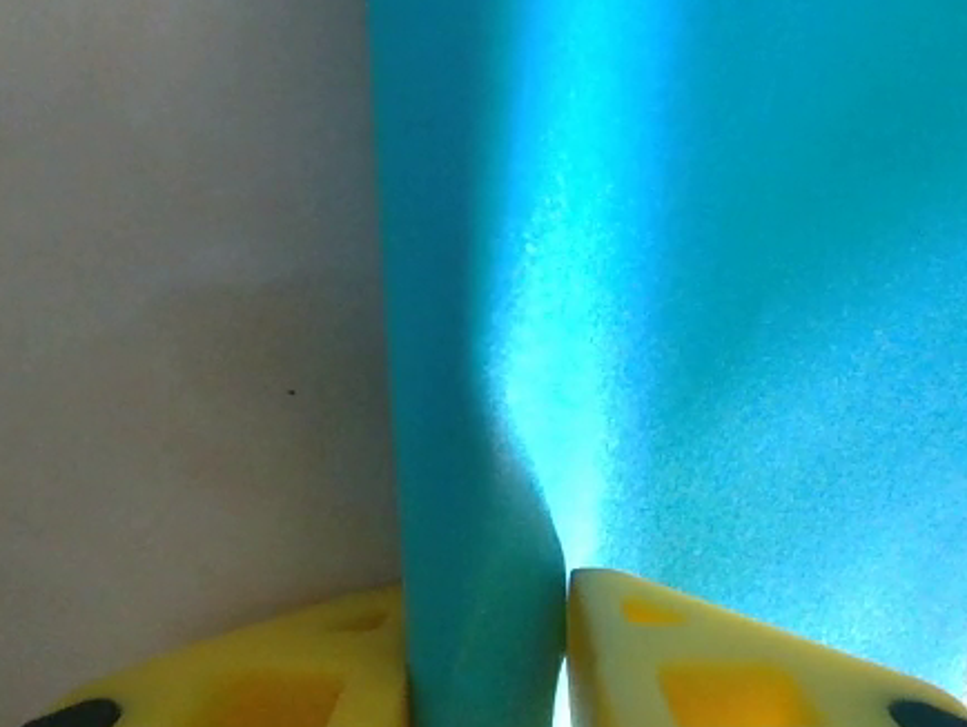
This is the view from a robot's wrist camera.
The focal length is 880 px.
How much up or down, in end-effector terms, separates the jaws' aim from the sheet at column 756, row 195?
up 0.041 m
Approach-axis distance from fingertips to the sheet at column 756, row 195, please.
0.016 m
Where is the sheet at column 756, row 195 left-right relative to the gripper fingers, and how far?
right 0.026 m
